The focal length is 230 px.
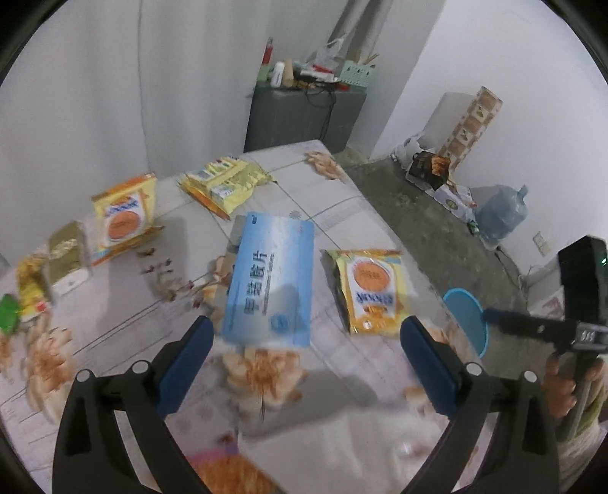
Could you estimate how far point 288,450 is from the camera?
15.6cm

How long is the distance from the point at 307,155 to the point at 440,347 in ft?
1.19

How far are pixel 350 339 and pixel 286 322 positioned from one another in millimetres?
81

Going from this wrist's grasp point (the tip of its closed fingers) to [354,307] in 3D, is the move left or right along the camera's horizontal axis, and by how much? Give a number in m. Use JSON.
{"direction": "right", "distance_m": 0.048}

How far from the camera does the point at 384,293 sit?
0.808ft

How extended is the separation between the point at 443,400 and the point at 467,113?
1589mm

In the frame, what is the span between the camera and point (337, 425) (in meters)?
0.18

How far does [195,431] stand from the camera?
0.15 meters

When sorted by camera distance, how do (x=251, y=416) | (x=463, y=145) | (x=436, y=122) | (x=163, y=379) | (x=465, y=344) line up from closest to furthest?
(x=163, y=379), (x=251, y=416), (x=465, y=344), (x=463, y=145), (x=436, y=122)

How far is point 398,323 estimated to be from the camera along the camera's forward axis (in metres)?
0.23

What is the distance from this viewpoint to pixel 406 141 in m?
1.38

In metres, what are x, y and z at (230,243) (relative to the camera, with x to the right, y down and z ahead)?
(-0.084, -0.016, 0.253)

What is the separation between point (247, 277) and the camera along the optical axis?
0.20 meters

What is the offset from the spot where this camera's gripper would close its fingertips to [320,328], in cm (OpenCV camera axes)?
(1.5, 3.6, 9.6)

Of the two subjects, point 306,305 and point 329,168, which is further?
point 329,168

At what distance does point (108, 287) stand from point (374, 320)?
28.9 centimetres

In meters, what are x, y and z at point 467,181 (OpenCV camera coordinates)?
(1.134, -0.532, 1.302)

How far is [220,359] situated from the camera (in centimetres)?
18.9

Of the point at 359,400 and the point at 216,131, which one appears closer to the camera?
the point at 359,400

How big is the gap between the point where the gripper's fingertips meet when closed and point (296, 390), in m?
0.10

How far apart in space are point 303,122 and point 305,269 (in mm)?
850

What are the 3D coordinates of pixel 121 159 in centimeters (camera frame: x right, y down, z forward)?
(-62.1, -32.8, 55.4)

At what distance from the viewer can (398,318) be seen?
23.5 centimetres

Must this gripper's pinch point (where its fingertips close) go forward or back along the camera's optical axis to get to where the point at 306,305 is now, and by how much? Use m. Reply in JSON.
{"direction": "forward", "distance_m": 0.069}

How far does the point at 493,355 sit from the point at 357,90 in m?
1.46

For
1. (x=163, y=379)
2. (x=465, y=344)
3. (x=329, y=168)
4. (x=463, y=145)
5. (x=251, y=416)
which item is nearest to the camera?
(x=163, y=379)

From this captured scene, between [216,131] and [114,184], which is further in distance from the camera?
[216,131]
